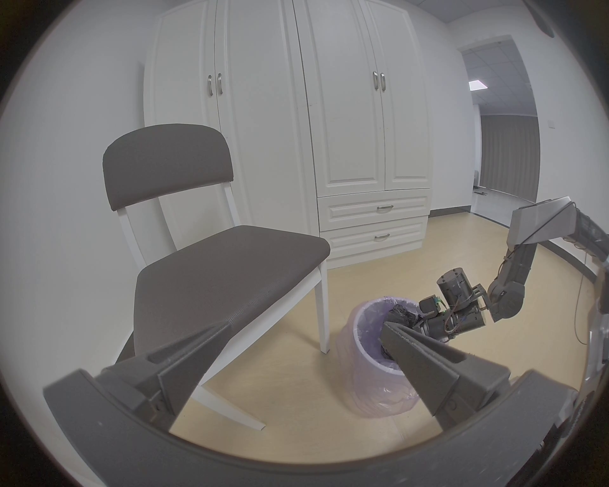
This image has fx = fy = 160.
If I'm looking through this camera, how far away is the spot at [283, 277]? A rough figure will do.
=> 25 cm.
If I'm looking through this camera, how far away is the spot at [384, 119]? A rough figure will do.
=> 68 cm.
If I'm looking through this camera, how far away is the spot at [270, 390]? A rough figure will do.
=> 41 cm.
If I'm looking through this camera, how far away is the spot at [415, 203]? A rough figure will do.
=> 91 cm.
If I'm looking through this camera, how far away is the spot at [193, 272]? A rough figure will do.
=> 28 cm.
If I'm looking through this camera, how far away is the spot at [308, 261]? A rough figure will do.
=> 29 cm.
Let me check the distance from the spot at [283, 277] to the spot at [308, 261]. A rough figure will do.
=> 6 cm.
